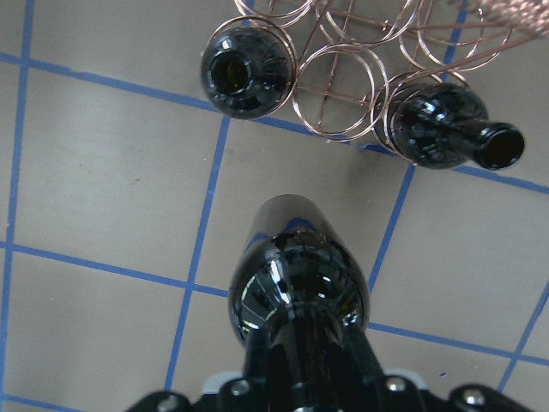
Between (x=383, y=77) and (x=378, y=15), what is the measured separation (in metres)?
0.068

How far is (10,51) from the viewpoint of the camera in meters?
0.459

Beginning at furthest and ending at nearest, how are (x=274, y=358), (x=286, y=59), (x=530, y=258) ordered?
(x=530, y=258) → (x=286, y=59) → (x=274, y=358)

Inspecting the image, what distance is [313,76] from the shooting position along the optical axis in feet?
1.524

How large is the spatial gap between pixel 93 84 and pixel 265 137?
0.697 feet

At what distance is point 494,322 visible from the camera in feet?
1.811

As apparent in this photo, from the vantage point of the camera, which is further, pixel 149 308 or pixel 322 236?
pixel 149 308

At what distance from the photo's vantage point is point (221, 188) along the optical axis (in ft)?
1.647

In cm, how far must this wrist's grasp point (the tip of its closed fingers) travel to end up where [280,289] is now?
3.0

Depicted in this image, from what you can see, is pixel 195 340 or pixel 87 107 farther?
pixel 195 340

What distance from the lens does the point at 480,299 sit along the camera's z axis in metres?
0.543

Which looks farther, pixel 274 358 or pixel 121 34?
pixel 121 34

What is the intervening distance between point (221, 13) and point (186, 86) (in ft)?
0.299

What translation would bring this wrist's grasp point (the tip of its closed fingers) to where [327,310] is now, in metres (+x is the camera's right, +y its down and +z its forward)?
(0.009, -0.015, 0.007)

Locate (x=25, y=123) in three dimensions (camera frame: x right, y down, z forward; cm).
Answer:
(-31.0, -9.8, 48.1)

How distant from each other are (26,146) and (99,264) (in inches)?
6.86

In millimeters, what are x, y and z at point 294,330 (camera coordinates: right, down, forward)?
(6, 48, 149)

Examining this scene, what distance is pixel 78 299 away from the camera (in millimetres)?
545

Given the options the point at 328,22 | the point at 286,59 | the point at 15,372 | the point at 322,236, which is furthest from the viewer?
the point at 15,372

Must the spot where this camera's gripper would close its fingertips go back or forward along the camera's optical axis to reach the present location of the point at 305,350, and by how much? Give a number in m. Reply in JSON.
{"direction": "back", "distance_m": 0.024}

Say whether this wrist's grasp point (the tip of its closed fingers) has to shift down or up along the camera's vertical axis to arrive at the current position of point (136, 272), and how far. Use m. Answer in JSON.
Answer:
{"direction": "down", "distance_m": 0.033}

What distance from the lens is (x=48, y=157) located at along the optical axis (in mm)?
493

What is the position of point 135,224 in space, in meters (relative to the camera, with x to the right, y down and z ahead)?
(-0.187, 0.027, 0.515)

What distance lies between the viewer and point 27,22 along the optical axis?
0.451 m

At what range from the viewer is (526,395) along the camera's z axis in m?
0.585

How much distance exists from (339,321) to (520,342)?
1.736ft

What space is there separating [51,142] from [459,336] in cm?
60.0
